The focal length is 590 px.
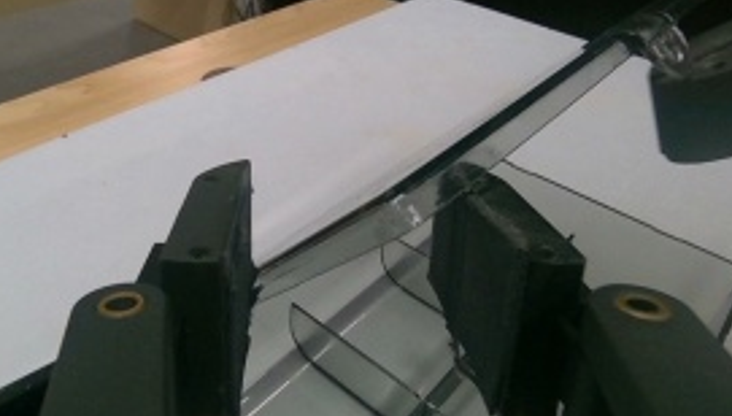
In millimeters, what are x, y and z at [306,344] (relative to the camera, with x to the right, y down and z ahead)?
(-24, 55, 234)

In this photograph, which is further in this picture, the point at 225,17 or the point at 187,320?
the point at 225,17

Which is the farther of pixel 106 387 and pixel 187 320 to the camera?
pixel 187 320

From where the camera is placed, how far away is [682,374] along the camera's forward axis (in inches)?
2.54

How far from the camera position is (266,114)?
1.228 ft

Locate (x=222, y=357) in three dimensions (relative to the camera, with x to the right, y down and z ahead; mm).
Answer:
(-20, 21, 81)

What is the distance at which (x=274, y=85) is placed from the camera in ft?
1.340

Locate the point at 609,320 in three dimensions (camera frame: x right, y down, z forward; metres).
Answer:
(0.028, 0.013, 0.073)

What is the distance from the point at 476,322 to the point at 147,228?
0.221m

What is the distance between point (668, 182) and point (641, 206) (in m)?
0.036

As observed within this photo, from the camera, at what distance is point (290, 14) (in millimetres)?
565

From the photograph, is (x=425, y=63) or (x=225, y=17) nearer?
(x=425, y=63)

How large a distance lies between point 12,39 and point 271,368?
2161 mm

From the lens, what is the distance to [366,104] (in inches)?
15.78

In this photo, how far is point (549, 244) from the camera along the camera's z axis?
83 millimetres

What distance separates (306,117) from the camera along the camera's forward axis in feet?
1.239

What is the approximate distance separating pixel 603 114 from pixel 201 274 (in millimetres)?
395

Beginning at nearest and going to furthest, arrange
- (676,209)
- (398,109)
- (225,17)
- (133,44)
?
(676,209) → (398,109) → (225,17) → (133,44)

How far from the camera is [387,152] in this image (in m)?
0.355

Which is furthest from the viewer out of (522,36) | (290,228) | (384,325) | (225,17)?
(225,17)

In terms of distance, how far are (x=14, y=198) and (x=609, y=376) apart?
29.8 centimetres

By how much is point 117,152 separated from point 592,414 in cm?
30.6

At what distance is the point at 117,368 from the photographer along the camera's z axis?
0.197 ft
